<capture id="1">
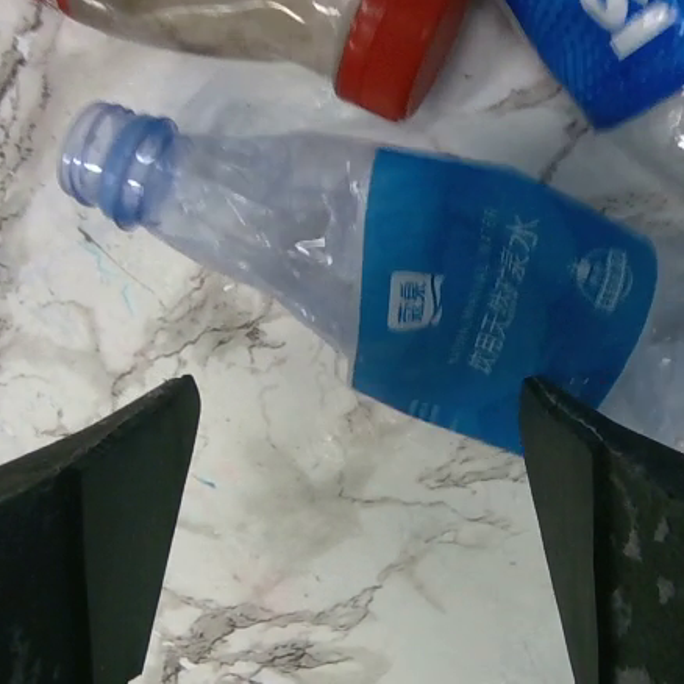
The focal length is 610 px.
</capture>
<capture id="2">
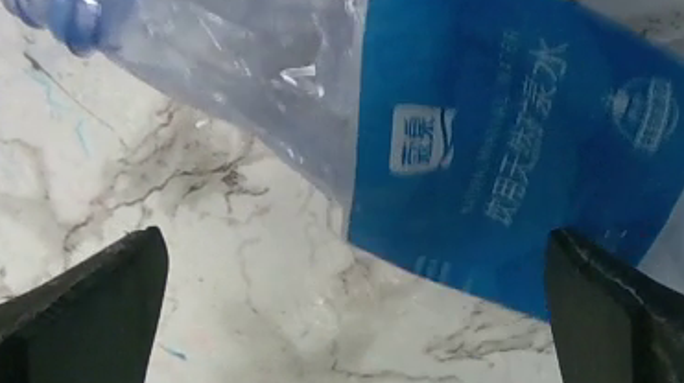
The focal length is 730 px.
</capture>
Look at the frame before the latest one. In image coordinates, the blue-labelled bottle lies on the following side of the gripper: right.
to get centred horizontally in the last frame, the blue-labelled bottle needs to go left.
